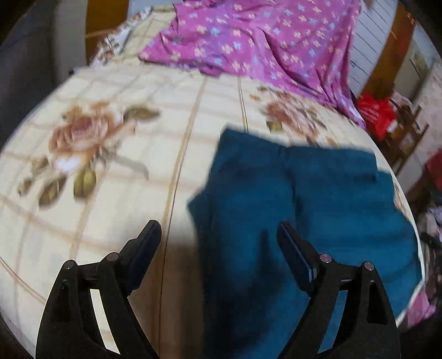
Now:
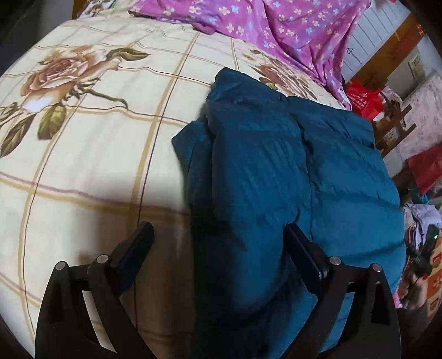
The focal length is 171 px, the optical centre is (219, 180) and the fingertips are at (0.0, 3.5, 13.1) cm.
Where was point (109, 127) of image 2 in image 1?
[135, 193]
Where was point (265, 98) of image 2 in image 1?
[264, 157]
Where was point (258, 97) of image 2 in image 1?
[257, 157]
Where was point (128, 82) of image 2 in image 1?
[146, 147]
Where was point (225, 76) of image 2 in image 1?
[227, 139]
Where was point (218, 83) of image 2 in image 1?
[221, 147]
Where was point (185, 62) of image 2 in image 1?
[195, 118]
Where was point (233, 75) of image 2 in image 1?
[233, 136]
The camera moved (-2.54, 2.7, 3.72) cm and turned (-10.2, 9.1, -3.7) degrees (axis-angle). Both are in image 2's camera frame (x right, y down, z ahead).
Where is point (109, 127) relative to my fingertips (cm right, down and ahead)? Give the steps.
Match in image 1: (135, 193)
Lens distortion: too large to triangulate
Depth ≈ 13.6 cm
Right of the camera ≈ -10.7 cm
Down from the camera ≈ -5.2 cm
From the fingertips = (right, down, depth) − fingertips = (-10.7, -5.2, 13.6) − (0.0, 3.5, 13.1) = (-10.7, -8.7, 0.5) cm
Between the fingers? no
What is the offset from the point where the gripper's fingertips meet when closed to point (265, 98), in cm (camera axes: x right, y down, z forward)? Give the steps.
Match in image 1: (264, 157)
Lens distortion: too large to triangulate
Depth ≈ 17.3 cm
Right of the camera ≈ 5.3 cm
Down from the camera ≈ -9.4 cm
From the fingertips = (right, down, depth) − fingertips = (5.3, -9.4, 17.3) − (0.0, 3.5, 13.1) = (5.3, -12.9, 4.2) cm
Between the fingers? no
